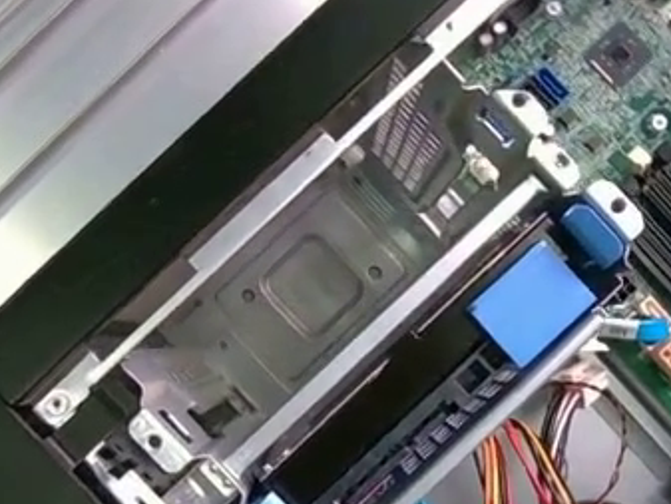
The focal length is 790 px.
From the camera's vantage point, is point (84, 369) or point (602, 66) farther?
point (602, 66)

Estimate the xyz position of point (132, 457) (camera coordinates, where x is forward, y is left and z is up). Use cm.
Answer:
(19.9, 5.3, -5.3)

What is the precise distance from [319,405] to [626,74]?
0.23 meters

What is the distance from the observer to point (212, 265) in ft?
0.62

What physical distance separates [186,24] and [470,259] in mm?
220

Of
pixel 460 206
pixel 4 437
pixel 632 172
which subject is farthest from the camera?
pixel 632 172

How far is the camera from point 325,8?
0.19 metres

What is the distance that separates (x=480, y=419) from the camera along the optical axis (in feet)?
0.67

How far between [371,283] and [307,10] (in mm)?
127

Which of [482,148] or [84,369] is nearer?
[84,369]

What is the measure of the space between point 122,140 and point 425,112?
17.0 centimetres

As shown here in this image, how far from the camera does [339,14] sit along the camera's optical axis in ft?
0.62

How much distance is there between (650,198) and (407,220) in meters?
0.10

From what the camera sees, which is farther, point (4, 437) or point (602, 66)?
point (602, 66)

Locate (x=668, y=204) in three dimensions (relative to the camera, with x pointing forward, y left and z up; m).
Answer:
(0.340, -0.142, 0.020)

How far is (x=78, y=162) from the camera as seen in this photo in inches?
14.27

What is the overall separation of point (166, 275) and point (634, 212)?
117 mm

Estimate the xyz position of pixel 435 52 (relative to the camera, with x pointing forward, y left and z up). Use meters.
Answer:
(0.194, -0.024, 0.047)

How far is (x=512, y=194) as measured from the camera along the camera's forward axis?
0.670 feet

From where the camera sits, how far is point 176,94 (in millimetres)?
367

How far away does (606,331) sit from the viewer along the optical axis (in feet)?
0.96

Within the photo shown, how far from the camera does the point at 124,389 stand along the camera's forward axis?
18.2cm

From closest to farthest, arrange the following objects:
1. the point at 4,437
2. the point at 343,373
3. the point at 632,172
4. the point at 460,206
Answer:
the point at 4,437, the point at 343,373, the point at 460,206, the point at 632,172
